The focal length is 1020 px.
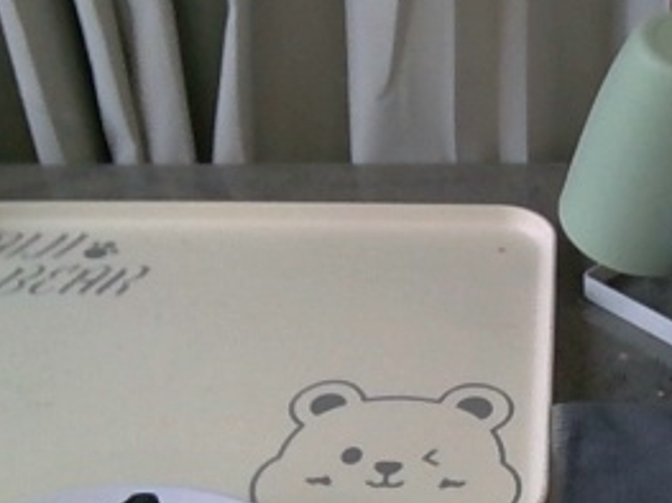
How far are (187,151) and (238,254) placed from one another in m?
0.150

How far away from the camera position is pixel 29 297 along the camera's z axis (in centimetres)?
59.9

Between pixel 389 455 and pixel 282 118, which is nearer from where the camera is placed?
pixel 389 455

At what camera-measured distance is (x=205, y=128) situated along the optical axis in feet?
2.429

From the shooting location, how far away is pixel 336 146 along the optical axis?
2.362ft

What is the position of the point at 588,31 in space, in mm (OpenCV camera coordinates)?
(160, -139, 634)

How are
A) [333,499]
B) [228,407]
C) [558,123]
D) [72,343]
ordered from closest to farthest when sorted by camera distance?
[333,499] → [228,407] → [72,343] → [558,123]

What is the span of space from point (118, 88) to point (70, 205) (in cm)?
9.3

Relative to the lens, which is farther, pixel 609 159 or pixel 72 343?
pixel 72 343

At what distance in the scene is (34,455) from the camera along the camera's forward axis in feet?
1.570

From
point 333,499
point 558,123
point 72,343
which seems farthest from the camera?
point 558,123

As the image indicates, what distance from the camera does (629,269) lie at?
460mm

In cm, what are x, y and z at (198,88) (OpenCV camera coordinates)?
(-9.1, -11.1, 72.1)

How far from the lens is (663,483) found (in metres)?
0.390

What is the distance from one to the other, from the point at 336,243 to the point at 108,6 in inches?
8.59

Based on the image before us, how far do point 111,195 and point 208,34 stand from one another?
0.405 feet

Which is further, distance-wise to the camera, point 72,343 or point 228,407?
point 72,343

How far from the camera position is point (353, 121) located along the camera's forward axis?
681 millimetres

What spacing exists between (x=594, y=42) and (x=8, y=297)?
380 millimetres

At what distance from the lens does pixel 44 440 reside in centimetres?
48.8

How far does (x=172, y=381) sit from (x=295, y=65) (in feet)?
0.871

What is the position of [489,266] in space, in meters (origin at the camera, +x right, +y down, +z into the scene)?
(0.087, 0.009, 0.574)

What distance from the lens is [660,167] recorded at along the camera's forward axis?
421 mm
